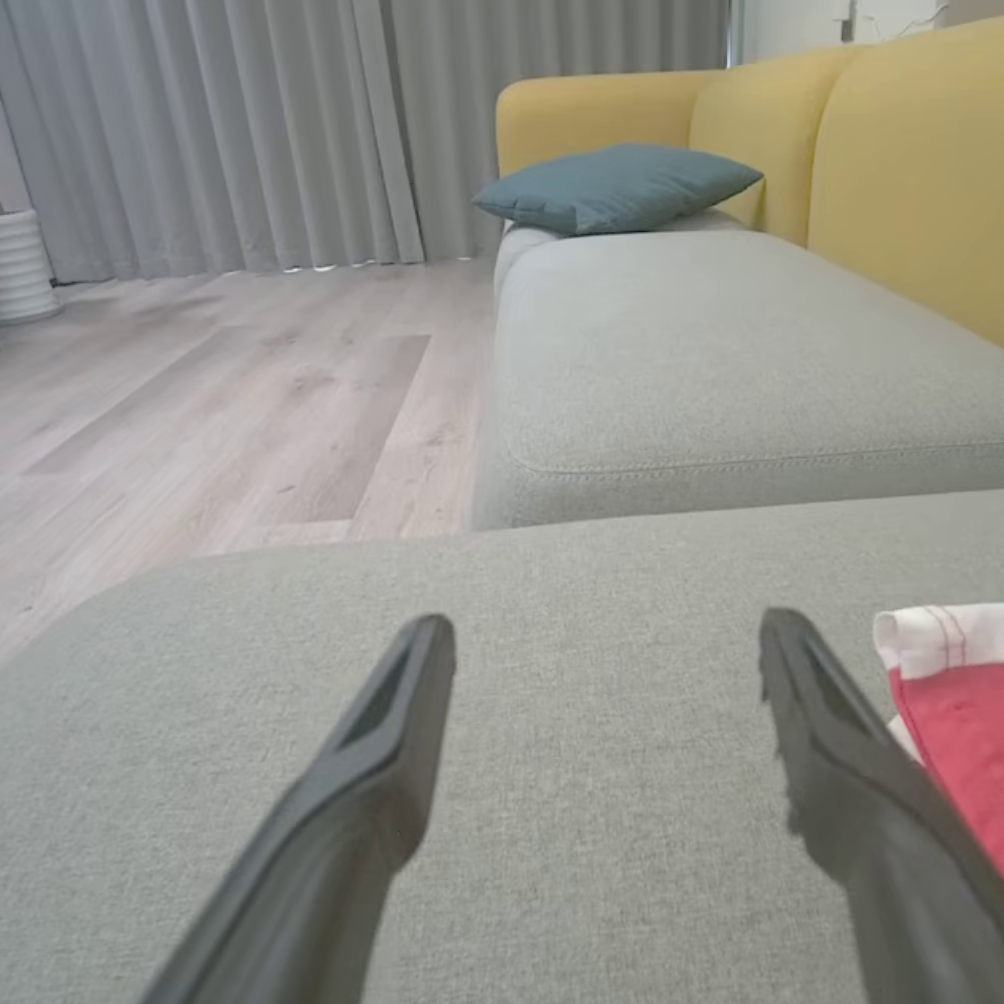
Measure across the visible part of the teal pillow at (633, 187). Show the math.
Actual size: about 64.4 cm
Endpoints: (476, 197), (760, 179)
Size in pixels = sqrt((760 - 476)^2 + (197 - 179)^2) = 285 px
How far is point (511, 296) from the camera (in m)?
1.203
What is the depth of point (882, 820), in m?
0.073
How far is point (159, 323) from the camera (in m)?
2.668
